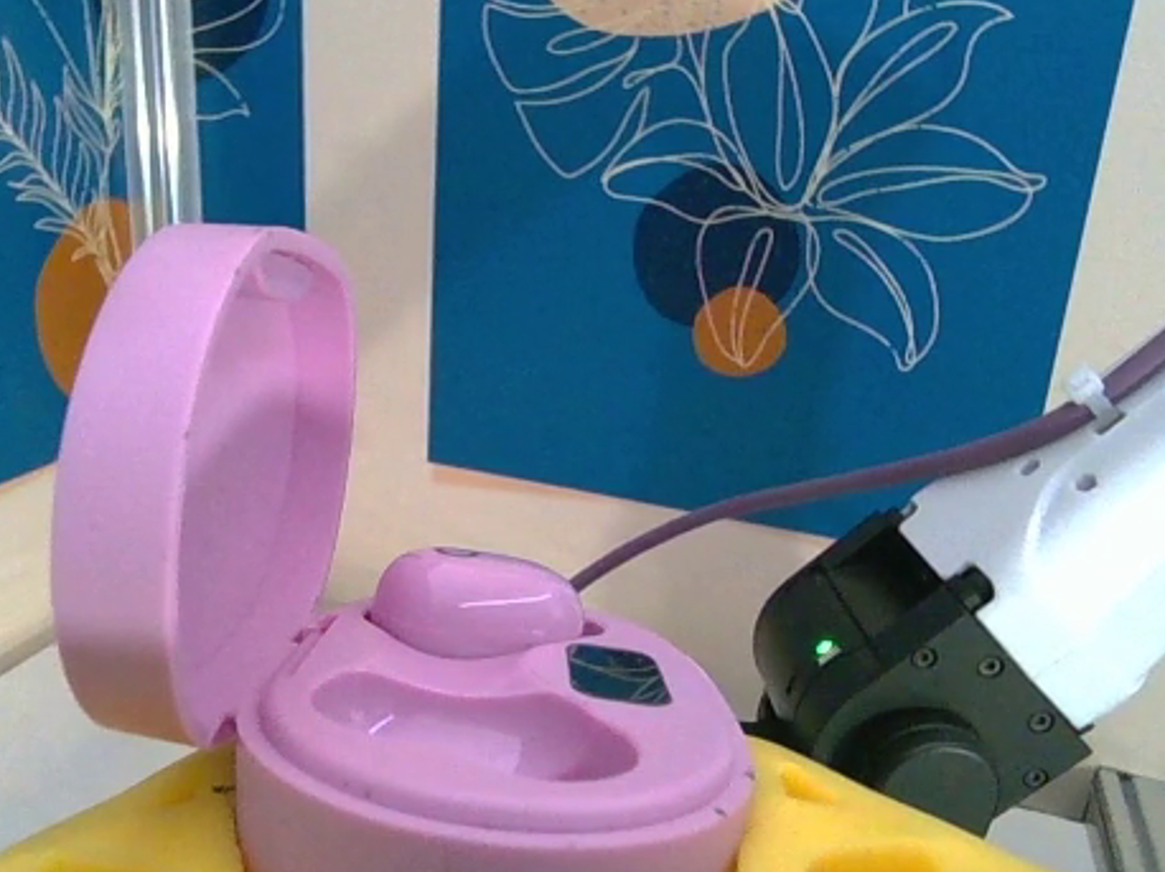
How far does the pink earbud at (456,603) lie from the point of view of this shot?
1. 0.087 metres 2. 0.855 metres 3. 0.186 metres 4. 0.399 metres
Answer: 1
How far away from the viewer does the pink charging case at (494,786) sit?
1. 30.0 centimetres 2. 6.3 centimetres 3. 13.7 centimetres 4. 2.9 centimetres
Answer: 2
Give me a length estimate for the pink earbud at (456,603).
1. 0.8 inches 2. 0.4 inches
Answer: 1
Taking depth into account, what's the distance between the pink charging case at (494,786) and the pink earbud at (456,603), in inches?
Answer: 1.0 inches
